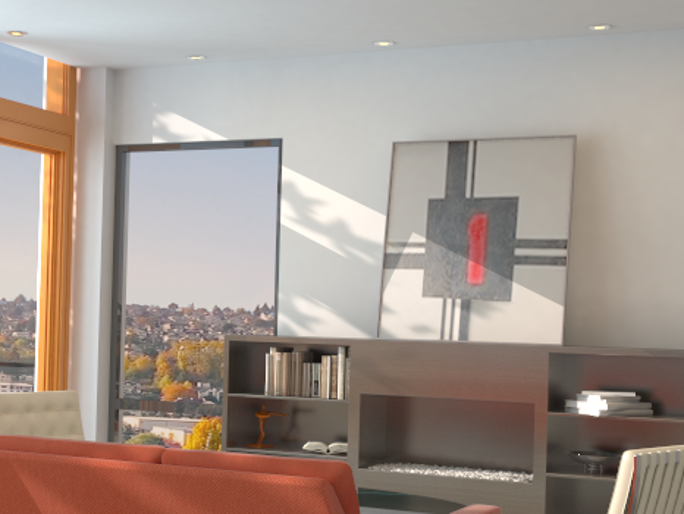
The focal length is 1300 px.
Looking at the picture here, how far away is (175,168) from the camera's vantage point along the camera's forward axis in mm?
9741

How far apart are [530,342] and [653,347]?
77 centimetres

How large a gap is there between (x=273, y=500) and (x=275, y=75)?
19.0ft

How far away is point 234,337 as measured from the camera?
8657 mm

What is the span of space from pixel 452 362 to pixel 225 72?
289cm

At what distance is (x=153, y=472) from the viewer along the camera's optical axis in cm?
414

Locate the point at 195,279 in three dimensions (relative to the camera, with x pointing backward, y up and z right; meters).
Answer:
(-9.63, -0.17, -1.09)

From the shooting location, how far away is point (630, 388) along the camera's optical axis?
828cm

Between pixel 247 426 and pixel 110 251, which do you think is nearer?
pixel 247 426

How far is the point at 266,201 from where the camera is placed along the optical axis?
946cm

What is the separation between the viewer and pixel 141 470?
4152 millimetres

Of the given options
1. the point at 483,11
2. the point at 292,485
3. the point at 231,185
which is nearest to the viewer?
the point at 292,485

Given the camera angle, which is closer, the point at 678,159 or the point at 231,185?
the point at 678,159

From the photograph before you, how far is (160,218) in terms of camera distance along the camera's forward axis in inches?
384

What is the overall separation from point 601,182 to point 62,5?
11.7ft

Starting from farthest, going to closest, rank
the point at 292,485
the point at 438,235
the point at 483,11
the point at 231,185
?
1. the point at 231,185
2. the point at 438,235
3. the point at 483,11
4. the point at 292,485

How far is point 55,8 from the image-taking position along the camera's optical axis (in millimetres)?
7883

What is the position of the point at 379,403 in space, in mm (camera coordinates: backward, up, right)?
(-8289, -924, 231)

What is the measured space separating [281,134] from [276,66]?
49cm

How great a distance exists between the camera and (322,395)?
8.46 m

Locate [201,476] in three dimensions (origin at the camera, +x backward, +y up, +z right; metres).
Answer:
(-4.07, -0.69, -0.44)

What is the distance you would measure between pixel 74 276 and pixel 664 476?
18.9 ft

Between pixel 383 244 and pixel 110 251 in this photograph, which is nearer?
pixel 383 244
